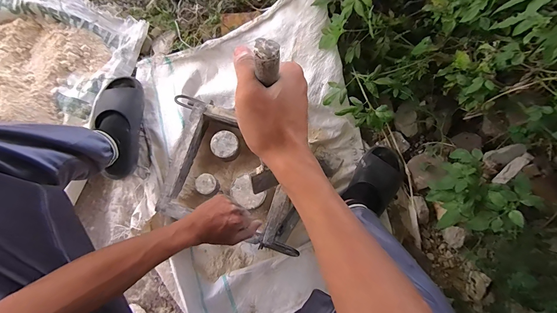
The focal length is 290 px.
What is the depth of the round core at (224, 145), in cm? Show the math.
Opposite edges: (225, 130), (225, 161)
Physical size ≈ 7.0 cm
Size in the image = 161 - 130 = 31 px
Distance = focal length × physical size / size in the image = 290 × 7.0 / 31 = 65.5 cm
